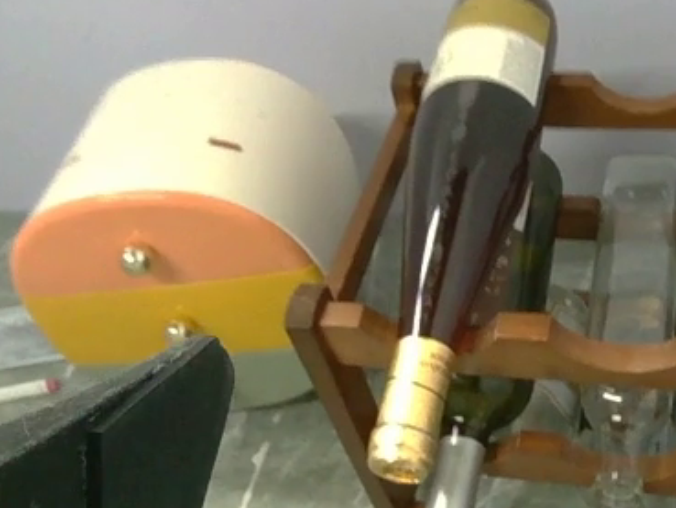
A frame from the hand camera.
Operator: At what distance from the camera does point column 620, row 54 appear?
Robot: 628 mm
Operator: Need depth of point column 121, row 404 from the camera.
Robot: 117 mm
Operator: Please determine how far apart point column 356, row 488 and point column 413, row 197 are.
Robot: 298 mm
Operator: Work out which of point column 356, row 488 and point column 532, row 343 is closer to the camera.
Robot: point column 532, row 343
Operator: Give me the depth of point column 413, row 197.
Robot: 427 mm
